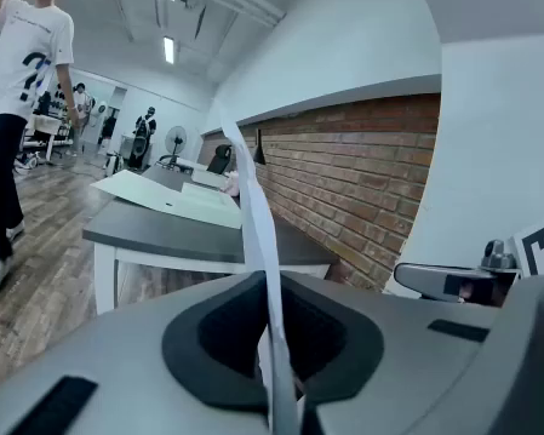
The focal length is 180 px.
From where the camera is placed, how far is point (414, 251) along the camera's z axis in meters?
0.353

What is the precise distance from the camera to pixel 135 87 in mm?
3090

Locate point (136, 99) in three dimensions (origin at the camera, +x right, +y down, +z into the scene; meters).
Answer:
(-3.367, -2.795, 3.247)

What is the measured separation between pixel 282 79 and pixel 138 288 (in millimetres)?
1796

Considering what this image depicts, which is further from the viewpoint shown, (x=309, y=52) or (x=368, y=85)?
(x=309, y=52)

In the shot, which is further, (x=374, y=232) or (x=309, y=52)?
(x=309, y=52)

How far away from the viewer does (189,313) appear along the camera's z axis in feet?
0.224

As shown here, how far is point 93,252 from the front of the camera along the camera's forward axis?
1.013 feet

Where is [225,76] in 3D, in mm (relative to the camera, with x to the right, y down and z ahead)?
(-1100, -3380, 3546)

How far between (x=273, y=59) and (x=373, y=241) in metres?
1.757

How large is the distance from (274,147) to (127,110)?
14.821ft

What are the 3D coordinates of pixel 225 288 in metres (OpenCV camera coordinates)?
(-0.022, 0.036, 0.089)

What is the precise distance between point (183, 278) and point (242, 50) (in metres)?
3.865

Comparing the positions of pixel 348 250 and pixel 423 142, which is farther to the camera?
pixel 348 250

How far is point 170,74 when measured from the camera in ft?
11.110

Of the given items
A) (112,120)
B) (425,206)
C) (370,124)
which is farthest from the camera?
(112,120)

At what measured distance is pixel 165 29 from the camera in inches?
71.64

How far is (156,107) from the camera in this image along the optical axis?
141.92 inches

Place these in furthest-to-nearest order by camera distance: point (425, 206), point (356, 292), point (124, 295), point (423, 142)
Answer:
point (124, 295), point (423, 142), point (425, 206), point (356, 292)

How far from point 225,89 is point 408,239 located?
4.006 m

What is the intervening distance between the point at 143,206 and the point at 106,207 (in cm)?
13.0

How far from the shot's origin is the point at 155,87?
11.032 feet

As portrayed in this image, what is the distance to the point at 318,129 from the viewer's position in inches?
37.46
